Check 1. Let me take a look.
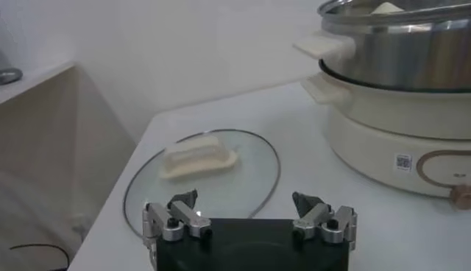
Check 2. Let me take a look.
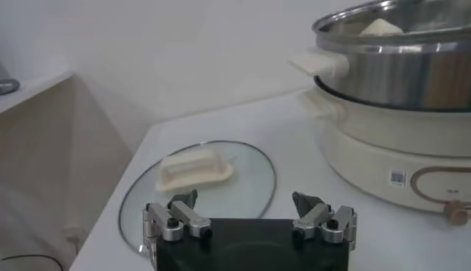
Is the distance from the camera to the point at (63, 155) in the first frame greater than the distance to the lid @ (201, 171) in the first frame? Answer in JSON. {"value": true}
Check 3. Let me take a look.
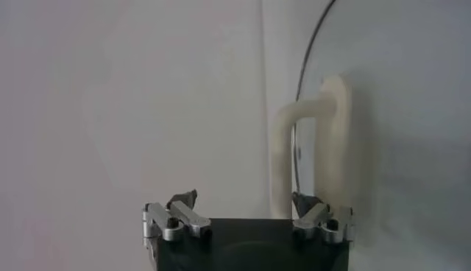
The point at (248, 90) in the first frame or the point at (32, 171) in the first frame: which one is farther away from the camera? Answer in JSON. {"value": "point at (32, 171) in the first frame"}
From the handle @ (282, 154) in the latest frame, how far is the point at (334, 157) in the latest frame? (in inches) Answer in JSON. {"value_in": 1.7}
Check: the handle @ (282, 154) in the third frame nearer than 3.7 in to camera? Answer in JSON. {"value": false}
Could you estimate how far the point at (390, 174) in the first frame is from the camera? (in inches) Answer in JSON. {"value_in": 11.9}
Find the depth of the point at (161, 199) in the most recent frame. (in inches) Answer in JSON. {"value_in": 19.9}
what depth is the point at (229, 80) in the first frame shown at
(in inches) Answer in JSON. {"value_in": 26.9}
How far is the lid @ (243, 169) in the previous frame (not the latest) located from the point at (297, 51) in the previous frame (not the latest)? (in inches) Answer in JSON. {"value_in": 14.7}
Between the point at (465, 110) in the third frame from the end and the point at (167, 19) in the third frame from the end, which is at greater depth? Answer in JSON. {"value": "point at (167, 19) in the third frame from the end"}
